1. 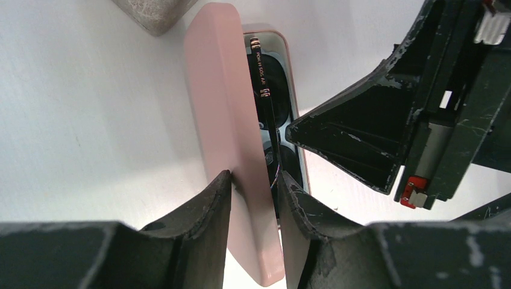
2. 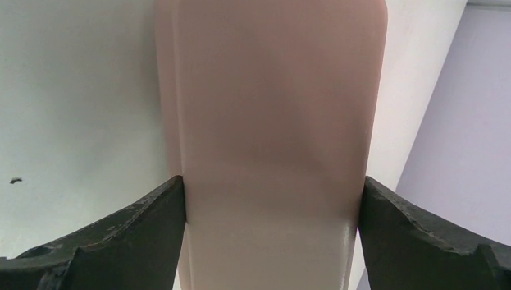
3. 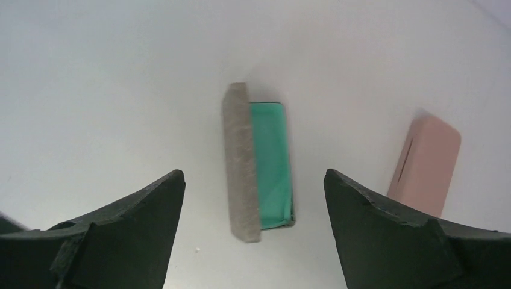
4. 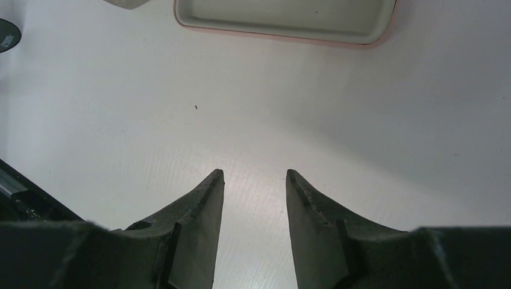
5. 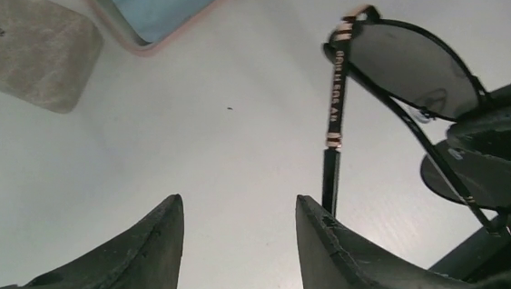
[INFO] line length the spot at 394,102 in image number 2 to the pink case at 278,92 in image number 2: 0.360 m
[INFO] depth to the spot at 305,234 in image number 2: 0.131 m
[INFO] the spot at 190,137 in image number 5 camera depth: 0.290 m
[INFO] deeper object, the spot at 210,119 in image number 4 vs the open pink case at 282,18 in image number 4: The spot at 210,119 in image number 4
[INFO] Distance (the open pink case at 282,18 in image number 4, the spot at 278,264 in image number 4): 0.194 m
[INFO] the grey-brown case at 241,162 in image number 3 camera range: 0.253 m
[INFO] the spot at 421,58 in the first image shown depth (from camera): 0.112 m
